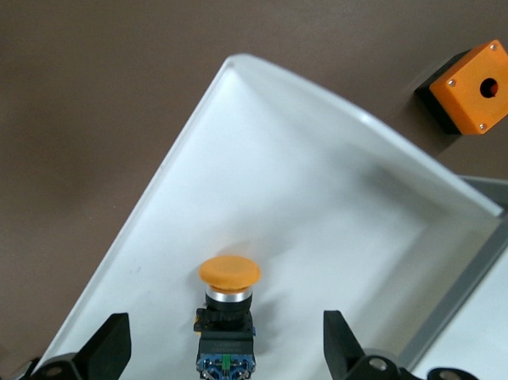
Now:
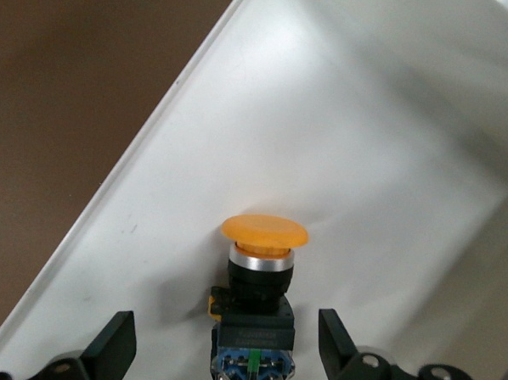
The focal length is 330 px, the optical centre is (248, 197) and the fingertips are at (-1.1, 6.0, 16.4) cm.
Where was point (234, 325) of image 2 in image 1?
[210, 339]
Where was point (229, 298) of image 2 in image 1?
[207, 319]
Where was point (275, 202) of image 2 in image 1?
[241, 244]
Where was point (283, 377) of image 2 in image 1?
[248, 372]
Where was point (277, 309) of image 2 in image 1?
[241, 325]
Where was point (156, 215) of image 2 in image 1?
[154, 259]
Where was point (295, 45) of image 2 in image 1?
[249, 132]
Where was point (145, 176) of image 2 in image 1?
[144, 233]
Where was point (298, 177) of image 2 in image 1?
[257, 226]
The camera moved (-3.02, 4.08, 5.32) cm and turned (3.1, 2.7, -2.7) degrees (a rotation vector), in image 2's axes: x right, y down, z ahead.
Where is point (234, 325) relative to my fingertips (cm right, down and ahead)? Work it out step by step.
In image 1: (210, 339)
Lens distortion: small
Without the rotation = (210, 339) rotated by (-3.1, -2.7, 2.7) degrees = (186, 359)
Parallax in x = 186 − 234 = -48 px
Pixels from centre = 186 − 248 = -62 px
Depth = (focal length × move right − pixels from centre × move ahead) / parallax = (330 × (-3.02) − (-62) × 5.32) / (-48) = (-996.6 − (-329.84)) / (-48) = -666.76 / (-48) = 13.9 cm
Right of the camera = (x − centre x) × depth / focal length = (234 − 248) × 13.9 / 330 = -0.6 cm
Down from the camera = (y − centre y) × depth / focal length = (325 − 197) × 13.9 / 330 = 5.4 cm
Offset = (right, down, depth) − fingertips = (-0.6, 5.4, 13.9) − (-1.1, 6.0, 16.4) = (0.5, -0.6, -2.5) cm
Would the fingertips close on that exact spot? yes
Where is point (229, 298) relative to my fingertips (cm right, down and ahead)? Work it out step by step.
In image 1: (207, 319)
Lens distortion: small
Without the rotation = (207, 319) rotated by (-3.1, -2.7, 2.7) degrees = (184, 338)
Parallax in x = 184 − 229 = -45 px
Pixels from centre = 184 − 248 = -64 px
Depth = (focal length × move right − pixels from centre × move ahead) / parallax = (330 × (-3.02) − (-64) × 5.32) / (-45) = (-996.6 − (-340.48)) / (-45) = -656.12 / (-45) = 14.6 cm
Right of the camera = (x − centre x) × depth / focal length = (229 − 248) × 14.6 / 330 = -0.8 cm
Down from the camera = (y − centre y) × depth / focal length = (298 − 197) × 14.6 / 330 = 4.5 cm
Offset = (right, down, depth) − fingertips = (-0.8, 4.5, 14.6) − (-1.1, 6.0, 16.4) = (0.3, -1.5, -1.8) cm
Would the fingertips close on that exact spot? maybe
